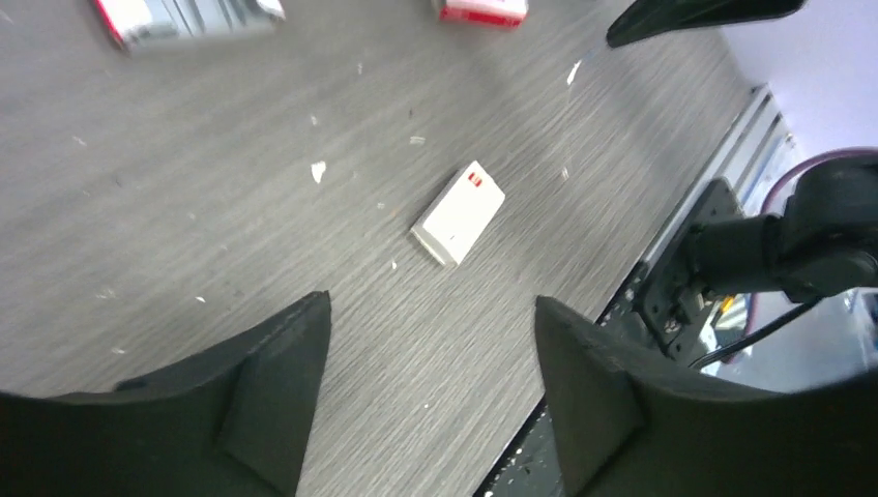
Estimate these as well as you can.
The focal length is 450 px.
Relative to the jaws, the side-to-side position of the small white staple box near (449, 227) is 0.9 centimetres to the right.
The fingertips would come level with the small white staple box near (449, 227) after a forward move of 8.7 centimetres.
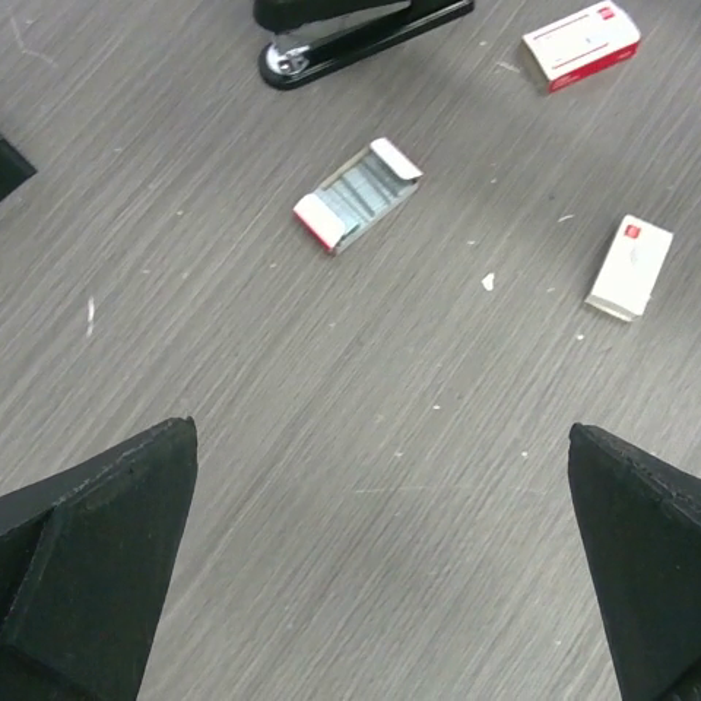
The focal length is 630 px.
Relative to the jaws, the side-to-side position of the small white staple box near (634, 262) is 14.4 centimetres to the right.
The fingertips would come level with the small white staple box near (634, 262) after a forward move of 19.4 centimetres.
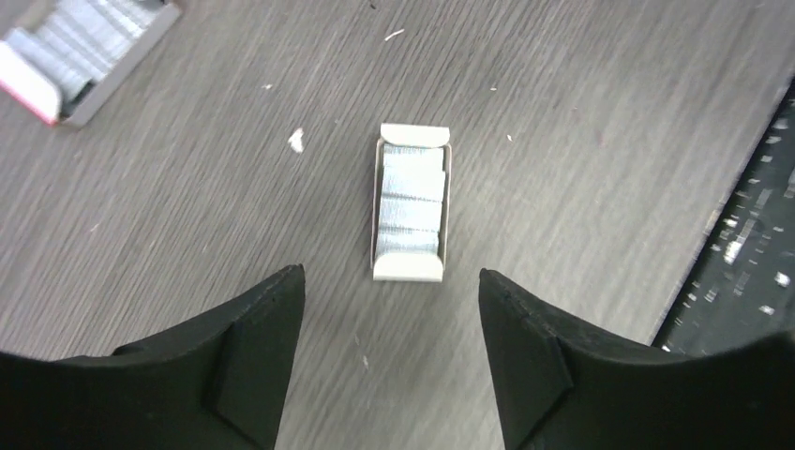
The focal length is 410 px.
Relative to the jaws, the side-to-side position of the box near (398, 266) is 0.3 centimetres to the right.
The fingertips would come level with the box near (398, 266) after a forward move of 1.4 centimetres.
